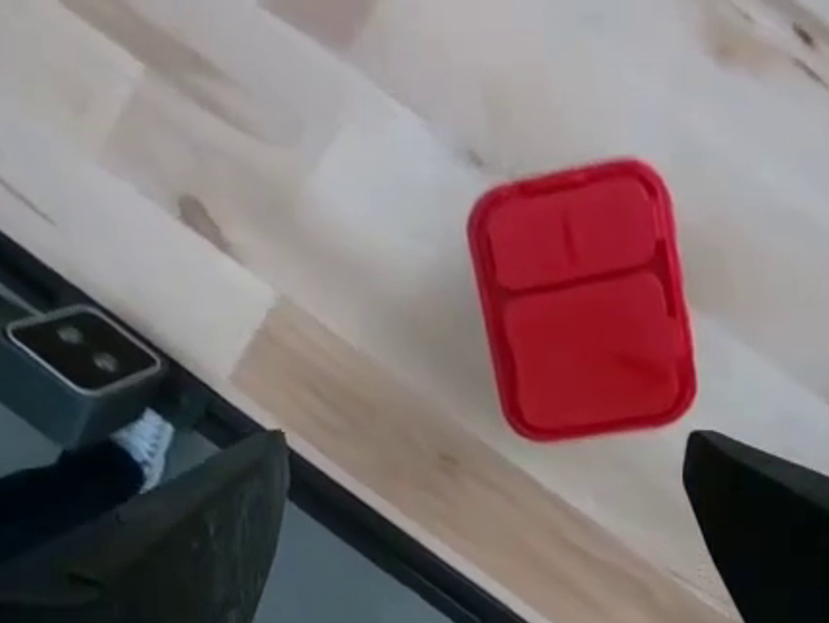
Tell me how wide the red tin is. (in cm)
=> The estimated width of the red tin is 4.7 centimeters.
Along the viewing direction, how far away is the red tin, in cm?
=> The distance from the camera to the red tin is 14.9 centimeters.
